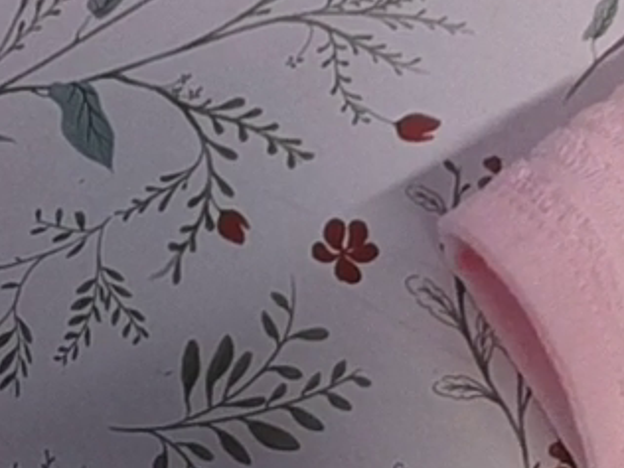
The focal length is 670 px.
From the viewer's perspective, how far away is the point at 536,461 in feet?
0.497

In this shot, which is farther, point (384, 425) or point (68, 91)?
point (68, 91)

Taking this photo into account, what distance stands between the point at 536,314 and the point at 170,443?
0.317 feet

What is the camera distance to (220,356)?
0.559 feet

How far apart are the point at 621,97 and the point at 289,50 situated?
94 mm

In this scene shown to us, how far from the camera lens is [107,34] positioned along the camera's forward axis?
0.207 m

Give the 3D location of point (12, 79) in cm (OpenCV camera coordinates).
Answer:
(-10.0, -5.4, 20.9)

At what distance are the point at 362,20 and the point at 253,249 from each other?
76 millimetres

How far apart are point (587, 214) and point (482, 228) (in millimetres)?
24

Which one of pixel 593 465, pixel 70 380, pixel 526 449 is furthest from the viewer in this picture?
pixel 70 380

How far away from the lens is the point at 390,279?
17.0 centimetres

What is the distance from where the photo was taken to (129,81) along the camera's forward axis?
7.88 inches

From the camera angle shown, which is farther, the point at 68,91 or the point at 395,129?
the point at 68,91

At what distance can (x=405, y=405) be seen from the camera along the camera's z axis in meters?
0.160

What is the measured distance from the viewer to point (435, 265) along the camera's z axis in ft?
0.556

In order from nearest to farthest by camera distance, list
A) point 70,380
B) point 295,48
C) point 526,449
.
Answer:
point 526,449
point 70,380
point 295,48

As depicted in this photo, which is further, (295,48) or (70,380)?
(295,48)

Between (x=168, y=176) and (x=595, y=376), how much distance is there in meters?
0.124

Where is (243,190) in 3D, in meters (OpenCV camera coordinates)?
(-0.019, -0.012, 0.183)

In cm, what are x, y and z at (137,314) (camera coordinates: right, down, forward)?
(-4.7, 2.2, 17.7)

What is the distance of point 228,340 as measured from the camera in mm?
171

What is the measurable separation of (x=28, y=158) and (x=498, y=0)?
15.2cm

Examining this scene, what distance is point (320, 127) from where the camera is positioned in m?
0.186
